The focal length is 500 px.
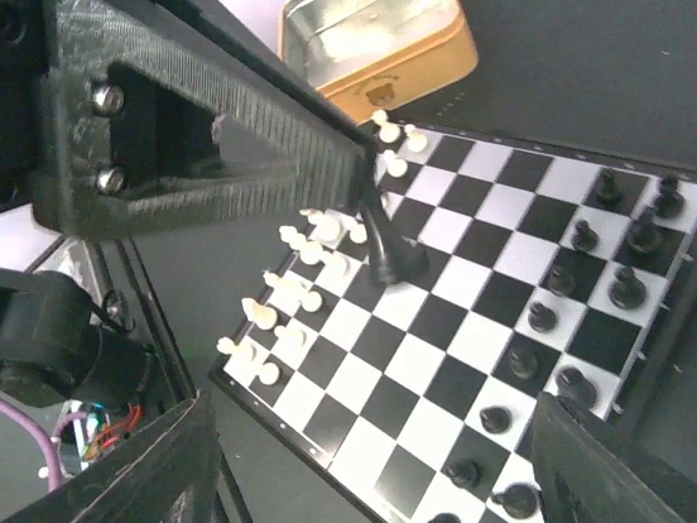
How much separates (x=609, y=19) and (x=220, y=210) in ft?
1.330

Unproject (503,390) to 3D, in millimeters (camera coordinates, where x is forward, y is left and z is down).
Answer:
(286, -90, 75)

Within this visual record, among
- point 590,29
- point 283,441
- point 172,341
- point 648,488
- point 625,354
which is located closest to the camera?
point 648,488

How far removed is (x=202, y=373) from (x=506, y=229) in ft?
0.911

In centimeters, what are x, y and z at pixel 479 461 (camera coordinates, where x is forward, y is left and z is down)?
(27.6, -7.3, 11.2)

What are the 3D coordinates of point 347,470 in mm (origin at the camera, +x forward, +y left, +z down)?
(311, 0, 131)

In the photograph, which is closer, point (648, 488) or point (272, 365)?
point (648, 488)

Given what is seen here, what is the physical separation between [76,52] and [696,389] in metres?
0.306

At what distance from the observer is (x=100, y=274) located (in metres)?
0.579

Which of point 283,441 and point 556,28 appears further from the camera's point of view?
point 556,28

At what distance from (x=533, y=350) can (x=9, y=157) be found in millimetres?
265

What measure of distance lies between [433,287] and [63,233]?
0.810 ft

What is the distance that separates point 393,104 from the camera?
1.522 ft

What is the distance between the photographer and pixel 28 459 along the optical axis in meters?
0.499

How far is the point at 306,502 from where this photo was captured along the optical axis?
33.2 centimetres

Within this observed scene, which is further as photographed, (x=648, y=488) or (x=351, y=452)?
(x=351, y=452)

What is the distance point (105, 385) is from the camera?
1.346ft

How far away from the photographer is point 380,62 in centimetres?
42.3

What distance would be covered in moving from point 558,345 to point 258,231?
0.959 ft

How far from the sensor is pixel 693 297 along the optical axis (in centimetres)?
26.0

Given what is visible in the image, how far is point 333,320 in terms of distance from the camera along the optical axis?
1.213 ft

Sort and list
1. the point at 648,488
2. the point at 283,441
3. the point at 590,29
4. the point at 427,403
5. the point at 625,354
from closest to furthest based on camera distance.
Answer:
the point at 648,488 < the point at 625,354 < the point at 427,403 < the point at 283,441 < the point at 590,29

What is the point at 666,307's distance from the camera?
264 millimetres
